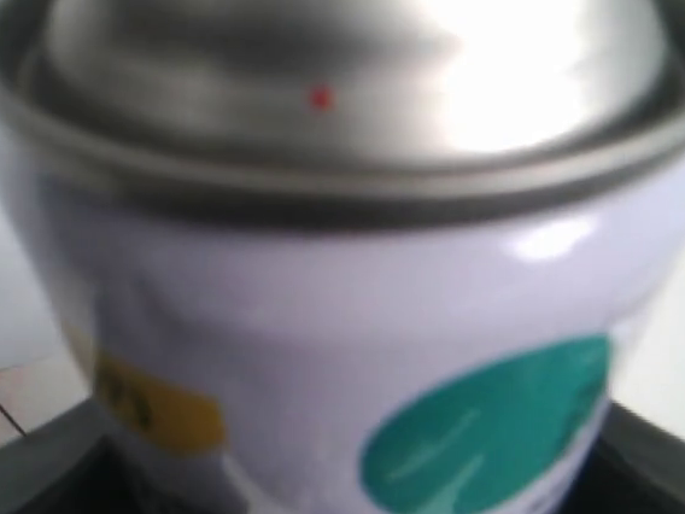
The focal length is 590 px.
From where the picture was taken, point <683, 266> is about 34 cm away.
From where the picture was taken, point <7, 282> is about 22 cm away.
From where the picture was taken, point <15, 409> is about 21 cm away.
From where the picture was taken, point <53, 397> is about 21 cm away.
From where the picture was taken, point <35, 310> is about 22 cm away.
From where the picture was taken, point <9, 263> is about 23 cm away.
